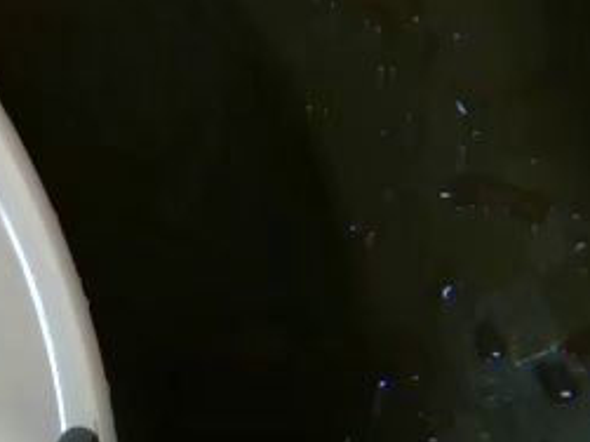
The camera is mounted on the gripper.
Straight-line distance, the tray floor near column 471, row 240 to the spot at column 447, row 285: 0.006 m.
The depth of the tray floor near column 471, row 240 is 0.098 m.
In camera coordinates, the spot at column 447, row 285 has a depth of 0.098 m.
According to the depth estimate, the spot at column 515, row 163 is 0.097 m from the camera.
